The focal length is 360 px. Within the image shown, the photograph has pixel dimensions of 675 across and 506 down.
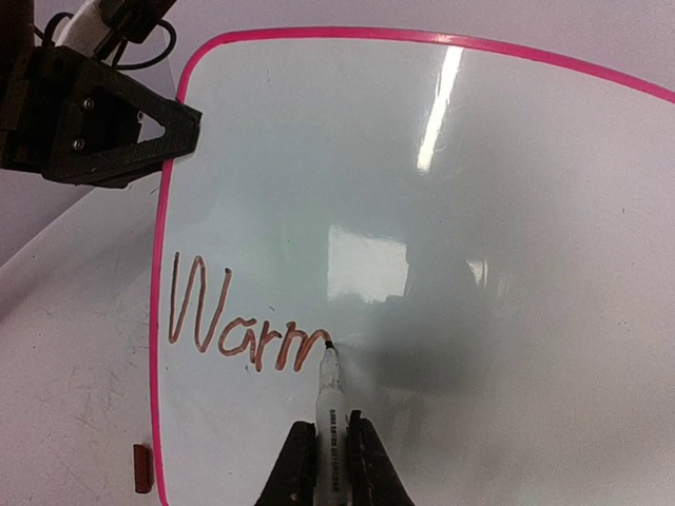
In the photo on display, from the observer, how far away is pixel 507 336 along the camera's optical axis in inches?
5.21

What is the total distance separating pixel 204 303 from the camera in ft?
0.537

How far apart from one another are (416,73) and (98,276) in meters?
0.455

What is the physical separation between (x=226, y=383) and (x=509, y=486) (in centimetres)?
14.7

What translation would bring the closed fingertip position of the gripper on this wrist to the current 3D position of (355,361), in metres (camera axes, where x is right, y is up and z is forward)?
(0.009, 0.007, 0.054)

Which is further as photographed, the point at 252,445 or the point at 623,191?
the point at 252,445

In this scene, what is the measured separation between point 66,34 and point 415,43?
0.193 m

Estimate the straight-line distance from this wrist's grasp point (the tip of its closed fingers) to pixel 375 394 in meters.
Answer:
0.057

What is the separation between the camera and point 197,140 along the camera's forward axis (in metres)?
0.159

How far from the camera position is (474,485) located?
13.8 centimetres

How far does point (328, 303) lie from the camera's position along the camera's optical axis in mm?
149

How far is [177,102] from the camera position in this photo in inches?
6.16

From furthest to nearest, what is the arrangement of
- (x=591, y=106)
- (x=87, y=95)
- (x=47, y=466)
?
(x=47, y=466), (x=87, y=95), (x=591, y=106)

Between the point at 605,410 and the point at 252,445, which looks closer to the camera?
the point at 605,410

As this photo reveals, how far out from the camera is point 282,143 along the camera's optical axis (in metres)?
0.149

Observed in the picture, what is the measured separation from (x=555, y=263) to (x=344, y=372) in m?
0.098

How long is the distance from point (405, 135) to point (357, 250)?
0.050 metres

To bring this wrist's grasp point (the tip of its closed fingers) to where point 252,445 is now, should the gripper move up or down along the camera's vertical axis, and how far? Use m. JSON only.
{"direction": "down", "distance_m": 0.044}

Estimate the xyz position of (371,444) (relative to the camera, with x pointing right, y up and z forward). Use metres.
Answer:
(0.010, -0.044, 0.076)

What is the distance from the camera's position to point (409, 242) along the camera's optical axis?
139 millimetres

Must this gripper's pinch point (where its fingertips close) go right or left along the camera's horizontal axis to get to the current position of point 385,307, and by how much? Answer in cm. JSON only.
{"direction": "right", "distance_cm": 2.0}

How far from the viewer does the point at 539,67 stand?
0.118 m

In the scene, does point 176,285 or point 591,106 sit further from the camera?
point 176,285

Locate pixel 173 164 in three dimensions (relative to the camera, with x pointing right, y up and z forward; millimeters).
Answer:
(-76, 44, 163)

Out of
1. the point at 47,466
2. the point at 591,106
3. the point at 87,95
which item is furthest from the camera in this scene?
the point at 47,466

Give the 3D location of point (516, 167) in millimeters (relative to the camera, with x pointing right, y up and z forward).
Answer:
(72, 34, 126)

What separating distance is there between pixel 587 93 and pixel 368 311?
13.1 cm
